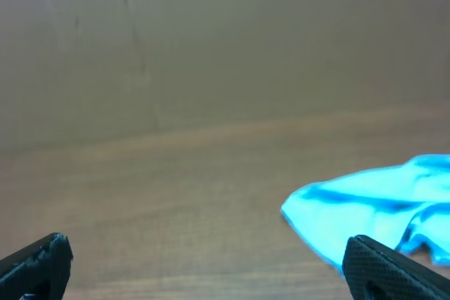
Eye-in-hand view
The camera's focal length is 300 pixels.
how far is the hand from the blue fabric at (405, 203) at the finger tips
Use mm.
319 millimetres
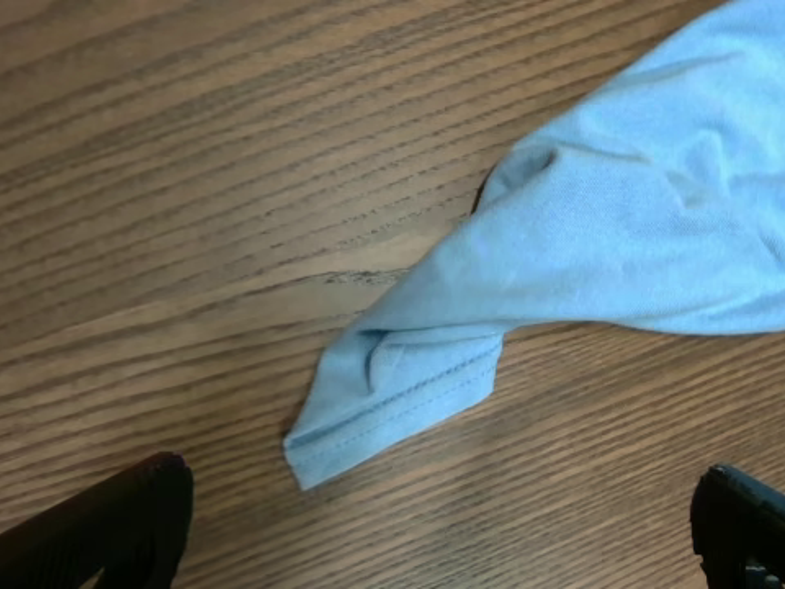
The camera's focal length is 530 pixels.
how far is the hand from the blue fabric at (730, 202) at the finger tips
Use mm.
195 millimetres
